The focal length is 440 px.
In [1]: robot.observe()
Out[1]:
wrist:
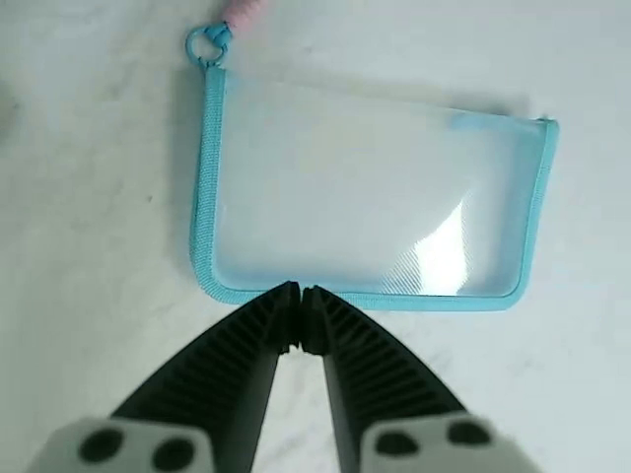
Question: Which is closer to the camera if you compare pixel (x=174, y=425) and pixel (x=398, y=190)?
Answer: Pixel (x=174, y=425)

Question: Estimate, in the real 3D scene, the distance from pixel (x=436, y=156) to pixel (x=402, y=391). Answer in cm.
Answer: 21.6cm

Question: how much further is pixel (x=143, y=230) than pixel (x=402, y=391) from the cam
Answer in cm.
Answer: 15.4cm

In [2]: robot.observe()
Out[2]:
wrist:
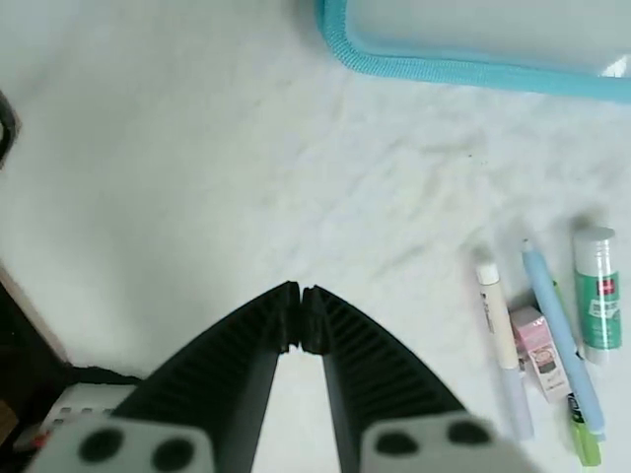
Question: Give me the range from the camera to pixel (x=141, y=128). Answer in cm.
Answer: 21.7cm

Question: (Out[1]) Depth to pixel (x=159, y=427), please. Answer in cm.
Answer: 7.7cm

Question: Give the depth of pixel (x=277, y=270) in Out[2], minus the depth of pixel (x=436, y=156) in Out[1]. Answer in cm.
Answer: -3.9cm

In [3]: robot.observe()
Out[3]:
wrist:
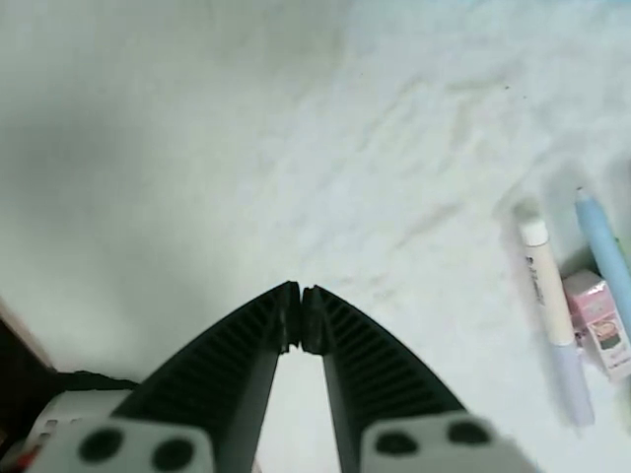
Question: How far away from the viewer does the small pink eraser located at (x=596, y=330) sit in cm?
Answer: 21.3cm

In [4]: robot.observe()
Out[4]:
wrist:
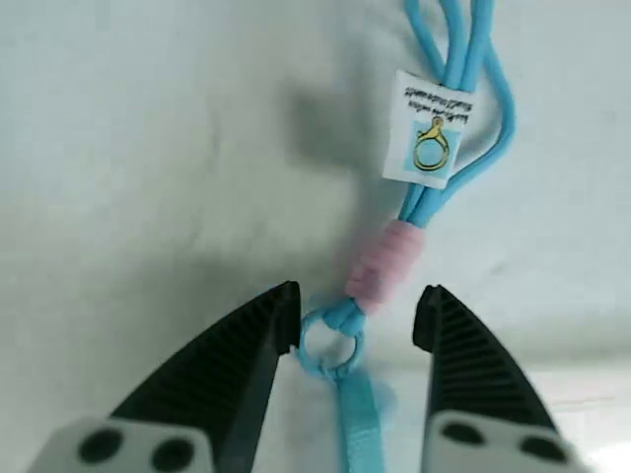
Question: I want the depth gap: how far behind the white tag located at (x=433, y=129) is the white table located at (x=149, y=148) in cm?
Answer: 2.3cm

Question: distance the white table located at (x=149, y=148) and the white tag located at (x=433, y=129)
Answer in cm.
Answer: 10.9cm

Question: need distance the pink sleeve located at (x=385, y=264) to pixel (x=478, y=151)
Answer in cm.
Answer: 6.2cm

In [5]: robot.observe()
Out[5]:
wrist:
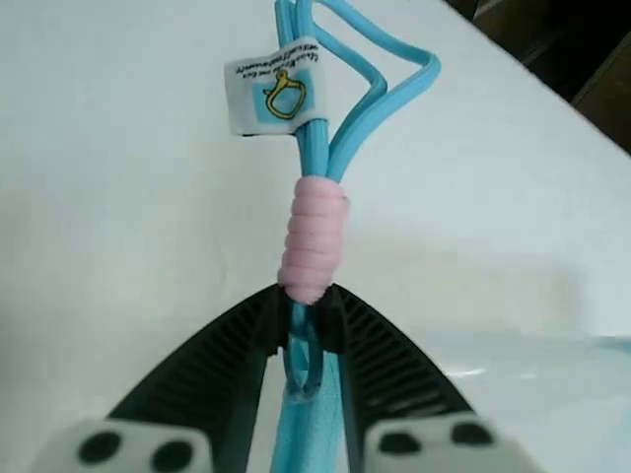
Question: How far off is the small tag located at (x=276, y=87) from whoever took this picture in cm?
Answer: 13.8cm

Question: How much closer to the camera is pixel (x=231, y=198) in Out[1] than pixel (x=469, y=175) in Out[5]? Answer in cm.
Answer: 7.9cm

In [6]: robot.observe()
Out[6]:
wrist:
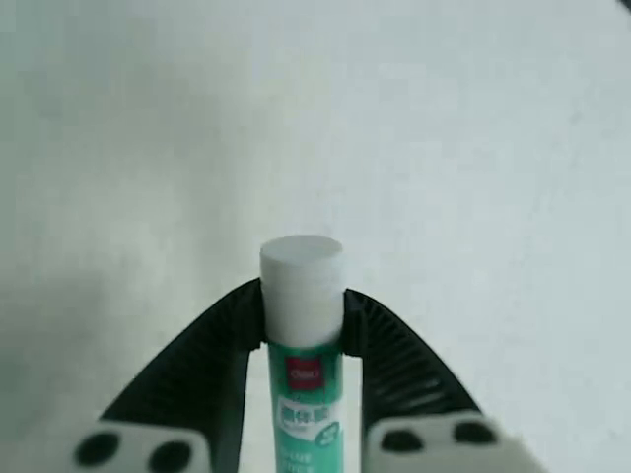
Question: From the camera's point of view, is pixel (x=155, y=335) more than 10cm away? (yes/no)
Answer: Yes

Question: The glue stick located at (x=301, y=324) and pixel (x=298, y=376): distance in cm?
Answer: 1.6cm

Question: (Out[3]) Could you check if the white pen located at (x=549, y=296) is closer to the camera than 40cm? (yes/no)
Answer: Yes

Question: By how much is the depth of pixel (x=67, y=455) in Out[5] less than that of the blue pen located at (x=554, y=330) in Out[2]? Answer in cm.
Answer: 18.1cm

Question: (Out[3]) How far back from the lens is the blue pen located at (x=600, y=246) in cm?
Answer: 20.2cm

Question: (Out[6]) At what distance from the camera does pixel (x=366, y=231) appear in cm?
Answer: 22.6cm

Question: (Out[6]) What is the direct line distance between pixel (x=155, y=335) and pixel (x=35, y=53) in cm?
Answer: 13.6cm

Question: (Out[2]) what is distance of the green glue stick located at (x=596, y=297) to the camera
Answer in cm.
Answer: 24.5cm

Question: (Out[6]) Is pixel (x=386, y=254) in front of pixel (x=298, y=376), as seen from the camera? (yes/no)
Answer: No

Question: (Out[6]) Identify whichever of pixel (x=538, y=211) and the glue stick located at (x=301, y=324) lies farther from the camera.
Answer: Pixel (x=538, y=211)

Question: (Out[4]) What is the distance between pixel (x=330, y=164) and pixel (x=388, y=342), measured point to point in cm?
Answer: 7.3cm

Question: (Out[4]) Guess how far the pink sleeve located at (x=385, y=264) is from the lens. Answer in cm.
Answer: 15.9cm

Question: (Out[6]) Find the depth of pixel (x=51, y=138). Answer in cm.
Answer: 19.8cm

